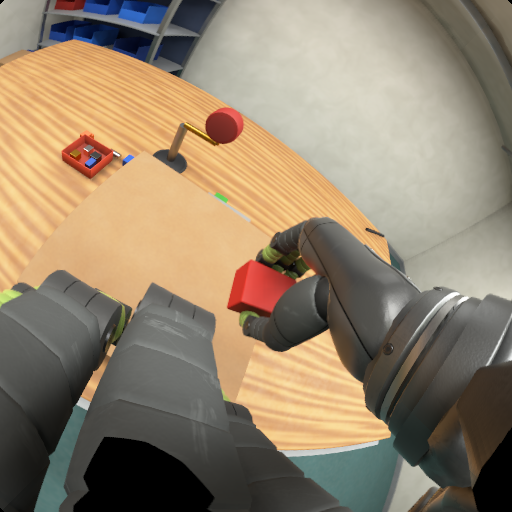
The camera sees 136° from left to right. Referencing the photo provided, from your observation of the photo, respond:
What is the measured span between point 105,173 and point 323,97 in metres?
2.91

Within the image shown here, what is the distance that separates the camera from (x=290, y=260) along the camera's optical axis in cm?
20.2

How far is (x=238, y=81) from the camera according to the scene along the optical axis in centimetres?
235.7

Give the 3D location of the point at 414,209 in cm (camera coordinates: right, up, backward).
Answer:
(289.5, 84.9, -315.2)

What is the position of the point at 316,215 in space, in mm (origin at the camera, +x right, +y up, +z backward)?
(331, 221, -1137)

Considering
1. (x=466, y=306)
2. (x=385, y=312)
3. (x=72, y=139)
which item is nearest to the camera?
(x=466, y=306)

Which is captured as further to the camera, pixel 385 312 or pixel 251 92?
pixel 251 92

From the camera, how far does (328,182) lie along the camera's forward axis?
1.44m

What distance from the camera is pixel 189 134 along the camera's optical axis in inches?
33.77

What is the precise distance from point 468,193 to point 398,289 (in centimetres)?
457.2

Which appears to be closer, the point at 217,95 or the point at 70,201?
the point at 70,201

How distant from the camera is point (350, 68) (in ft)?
6.03

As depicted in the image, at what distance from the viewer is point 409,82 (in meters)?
1.66

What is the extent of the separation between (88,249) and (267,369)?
0.59 m

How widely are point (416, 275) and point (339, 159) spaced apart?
2.95m

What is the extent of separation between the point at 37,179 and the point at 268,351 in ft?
3.12

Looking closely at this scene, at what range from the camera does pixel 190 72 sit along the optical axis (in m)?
2.31

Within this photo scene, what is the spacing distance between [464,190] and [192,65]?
4904 millimetres

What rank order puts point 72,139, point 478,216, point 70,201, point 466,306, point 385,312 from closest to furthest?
point 466,306 < point 385,312 < point 70,201 < point 72,139 < point 478,216

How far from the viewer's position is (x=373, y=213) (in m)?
3.54

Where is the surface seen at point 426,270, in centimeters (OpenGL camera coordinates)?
(355.7, -30.3, -353.0)

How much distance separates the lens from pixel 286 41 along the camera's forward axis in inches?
69.27

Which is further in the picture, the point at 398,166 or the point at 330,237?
the point at 398,166
